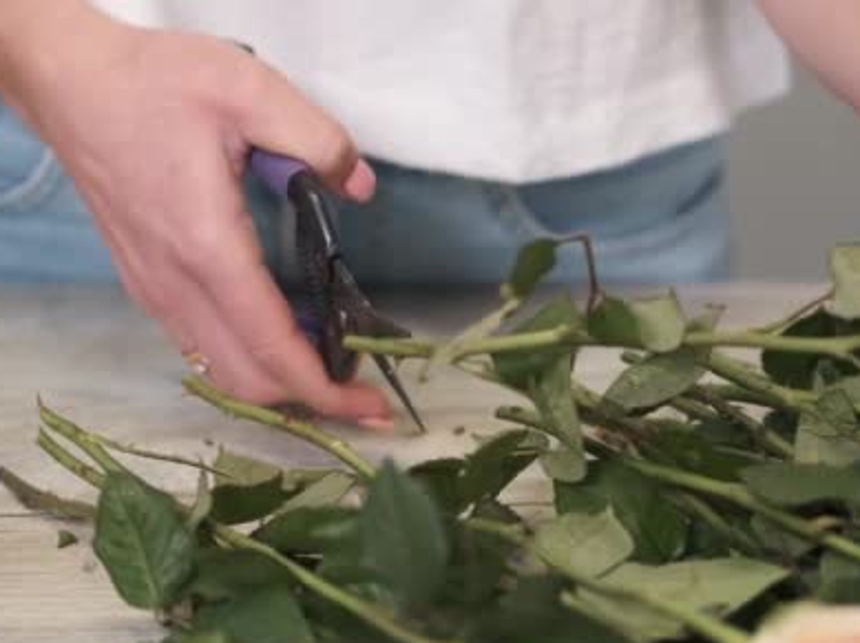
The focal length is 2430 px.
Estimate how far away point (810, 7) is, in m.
1.227
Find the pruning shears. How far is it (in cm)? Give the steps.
Pixel: (328, 277)
Opposite edges: (273, 153), (421, 429)
Size in pixels = sqrt((421 - 273)^2 + (429 - 153)^2) = 313 px
Physical size: about 14.0 cm
Depth = focal length * physical size / size in pixels = 2430 * 14.0 / 313 = 108.7 cm
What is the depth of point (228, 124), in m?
1.096
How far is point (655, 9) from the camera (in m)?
1.433
